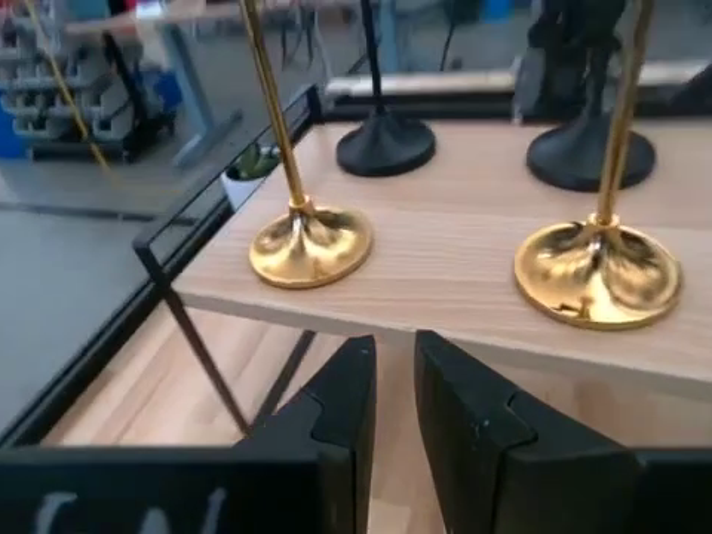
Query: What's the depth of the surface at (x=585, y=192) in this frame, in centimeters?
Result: 25.6
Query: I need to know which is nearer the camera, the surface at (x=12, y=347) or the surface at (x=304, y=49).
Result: surface at (x=12, y=347)
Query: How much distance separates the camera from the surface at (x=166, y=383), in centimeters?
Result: 39.5
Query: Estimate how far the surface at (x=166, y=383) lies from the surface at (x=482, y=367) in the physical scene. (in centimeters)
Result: 36.7
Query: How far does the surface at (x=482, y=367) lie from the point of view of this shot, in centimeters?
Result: 8.5
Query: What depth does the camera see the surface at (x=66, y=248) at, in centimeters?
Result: 224.0
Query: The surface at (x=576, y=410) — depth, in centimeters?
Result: 32.1
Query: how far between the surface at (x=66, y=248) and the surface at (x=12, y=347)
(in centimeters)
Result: 62.3
